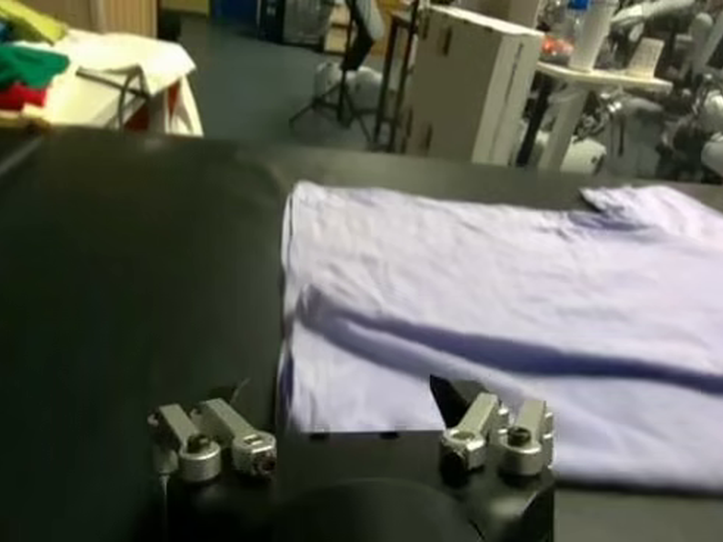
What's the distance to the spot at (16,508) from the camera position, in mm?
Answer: The depth of the spot at (16,508) is 184 mm.
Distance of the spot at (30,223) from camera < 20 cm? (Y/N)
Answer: N
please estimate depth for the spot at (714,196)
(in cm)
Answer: The distance from the camera to the spot at (714,196) is 63.6 cm.
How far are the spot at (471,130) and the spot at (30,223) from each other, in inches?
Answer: The straight-line distance between the spot at (471,130) and the spot at (30,223) is 47.3 in.
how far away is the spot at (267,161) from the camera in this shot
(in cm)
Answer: The spot at (267,161) sits 51.7 cm from the camera.
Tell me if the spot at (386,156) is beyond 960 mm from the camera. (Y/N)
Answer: N
